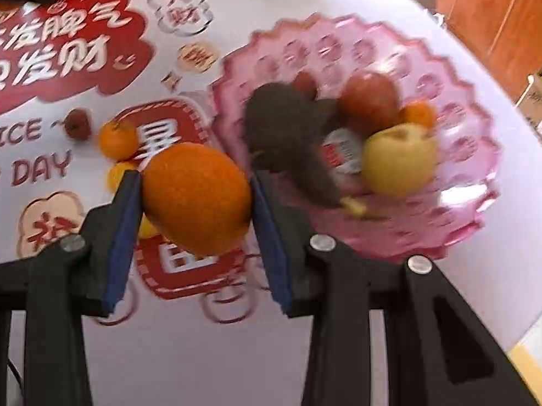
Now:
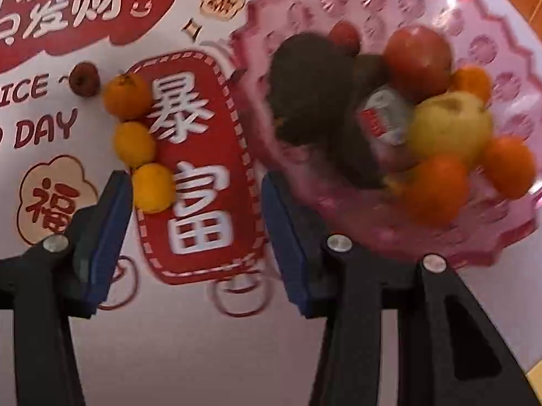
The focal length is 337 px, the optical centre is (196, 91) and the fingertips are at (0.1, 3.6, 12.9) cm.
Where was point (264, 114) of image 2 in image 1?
[240, 150]
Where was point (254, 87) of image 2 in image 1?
[230, 129]
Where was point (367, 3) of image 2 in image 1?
[324, 53]
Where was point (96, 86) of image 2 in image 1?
[88, 131]
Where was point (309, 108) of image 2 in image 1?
[279, 144]
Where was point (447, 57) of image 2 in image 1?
[395, 97]
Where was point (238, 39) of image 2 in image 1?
[215, 89]
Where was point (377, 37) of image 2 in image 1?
[334, 83]
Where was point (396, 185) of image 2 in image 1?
[354, 205]
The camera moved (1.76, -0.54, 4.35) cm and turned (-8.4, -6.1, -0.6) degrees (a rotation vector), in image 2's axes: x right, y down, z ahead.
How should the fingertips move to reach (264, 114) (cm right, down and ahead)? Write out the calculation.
Match in image 1: (240, 150)
Lens distortion: too large to triangulate
Depth by eye ≈ 20.1 cm
Right of the camera = (x - centre x) · depth / focal length = (264 - 196) · 20.1 / 337 = 4.1 cm
Down from the camera = (y - centre y) · depth / focal length = (114 - 91) · 20.1 / 337 = 1.4 cm
Offset = (right, down, depth) - fingertips = (4.1, 1.4, 20.1) - (0.1, 3.6, 12.9) = (4.0, -2.2, 7.2) cm
Between the fingers? no
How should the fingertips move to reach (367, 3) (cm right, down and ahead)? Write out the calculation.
Match in image 1: (324, 53)
Lens distortion: too large to triangulate
Depth by eye ≈ 28.0 cm
Right of the camera ≈ 16.1 cm
Down from the camera ≈ -8.3 cm
Offset = (right, down, depth) - fingertips = (16.1, -8.3, 28.0) - (0.1, 3.6, 12.9) = (16.0, -11.9, 15.1) cm
Between the fingers? no
